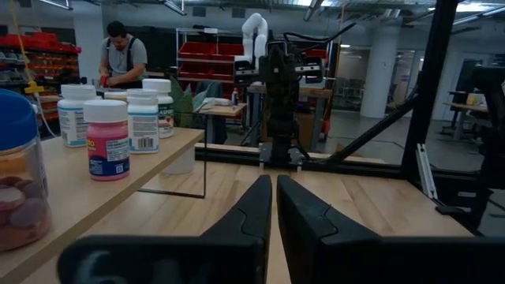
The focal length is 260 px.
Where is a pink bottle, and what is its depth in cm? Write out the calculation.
Location: (106, 113)
Endpoints: (105, 100), (108, 180)
Apparent span = √((108 − 105)² + (180 − 100)²) = 80 px
Real span ≈ 7.9 cm
Depth = focal length × real span / apparent span = 260 × 7.9 / 80 = 25.7 cm
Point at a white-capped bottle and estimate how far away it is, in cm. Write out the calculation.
Location: (143, 99)
Endpoints: (142, 89), (144, 153)
Apparent span = √((144 − 142)² + (153 − 89)²) = 64 px
Real span ≈ 8.4 cm
Depth = focal length × real span / apparent span = 260 × 8.4 / 64 = 34.1 cm
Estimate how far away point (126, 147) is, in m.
0.267
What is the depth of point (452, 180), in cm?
71.2
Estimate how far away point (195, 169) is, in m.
0.699
